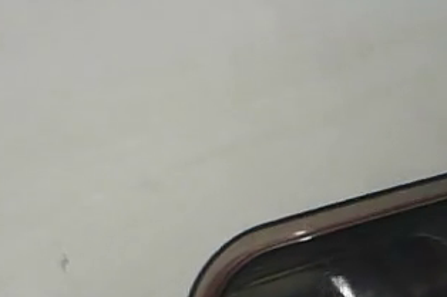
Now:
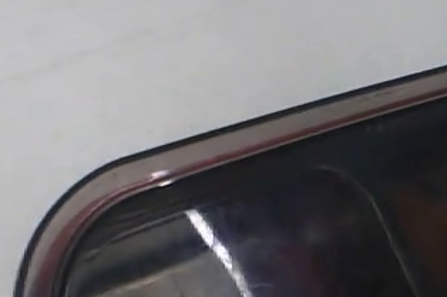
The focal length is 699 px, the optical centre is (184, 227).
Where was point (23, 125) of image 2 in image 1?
[185, 198]
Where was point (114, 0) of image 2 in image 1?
[258, 100]
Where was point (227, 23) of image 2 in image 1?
[351, 114]
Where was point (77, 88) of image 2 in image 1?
[227, 169]
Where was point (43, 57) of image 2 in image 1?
[202, 146]
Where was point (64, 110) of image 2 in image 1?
[217, 186]
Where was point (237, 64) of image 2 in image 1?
[359, 148]
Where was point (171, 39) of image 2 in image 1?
[304, 128]
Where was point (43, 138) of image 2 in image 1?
[200, 208]
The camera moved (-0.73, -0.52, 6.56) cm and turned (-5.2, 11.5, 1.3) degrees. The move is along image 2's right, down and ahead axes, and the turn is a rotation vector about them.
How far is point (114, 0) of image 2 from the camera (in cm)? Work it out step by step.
Same point in image 1: (258, 100)
Lens distortion: small
Corrected for the turn = (258, 100) rotated by (5.2, -11.5, -1.3) degrees = (114, 33)
Disparity in y = 33 - 0 = 33 px
Pixels from centre = 33 - 227 = -194 px
Depth = (focal length * move down - pixels from centre * move ahead) / disparity = (699 * (-0.52) - (-194) * 6.56) / 33 = (-363.48 - (-1272.64)) / 33 = 909.16 / 33 = 27.6 cm
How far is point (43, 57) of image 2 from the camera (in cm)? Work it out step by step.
Same point in image 1: (202, 146)
Lens distortion: small
Corrected for the turn = (202, 146) rotated by (5.2, -11.5, -1.3) degrees = (57, 80)
Disparity in y = 80 - 57 = 23 px
Pixels from centre = 80 - 227 = -147 px
Depth = (focal length * move down - pixels from centre * move ahead) / disparity = (699 * (-0.52) - (-147) * 6.56) / 23 = (-363.48 - (-964.32)) / 23 = 600.84 / 23 = 26.1 cm
